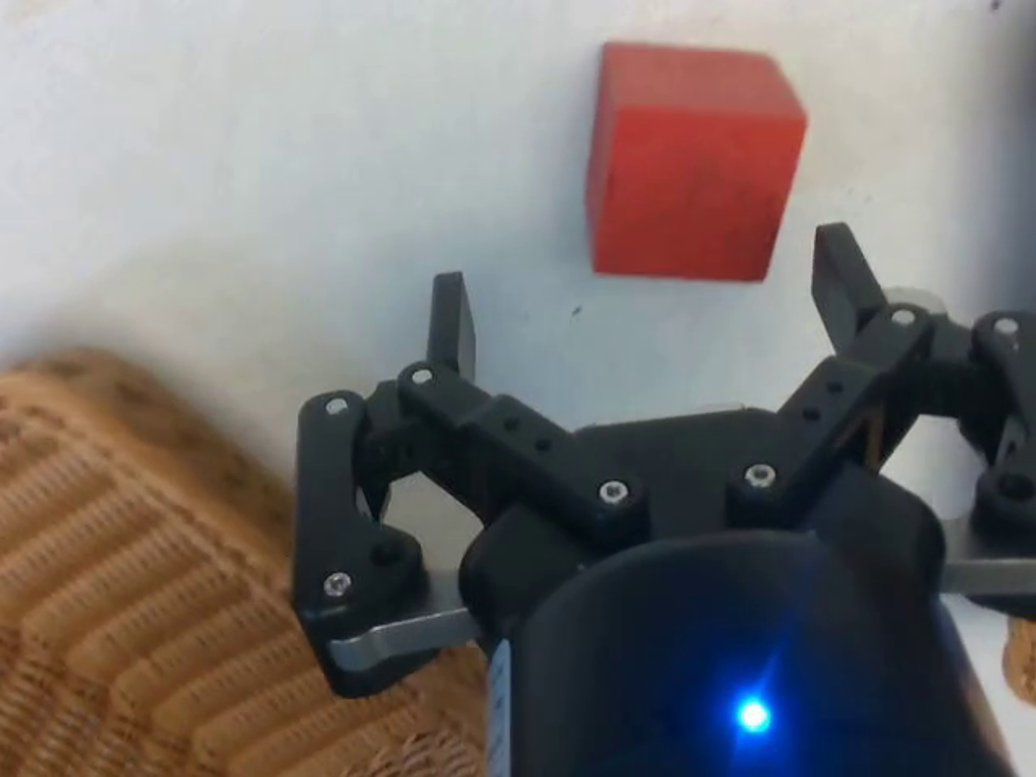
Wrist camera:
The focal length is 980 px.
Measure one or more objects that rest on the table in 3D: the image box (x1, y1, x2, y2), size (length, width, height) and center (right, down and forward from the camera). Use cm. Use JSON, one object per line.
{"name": "red cube", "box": [586, 42, 806, 280], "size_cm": [5.0, 4.9, 5.2], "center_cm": [4.5, -6.5, 27.9]}

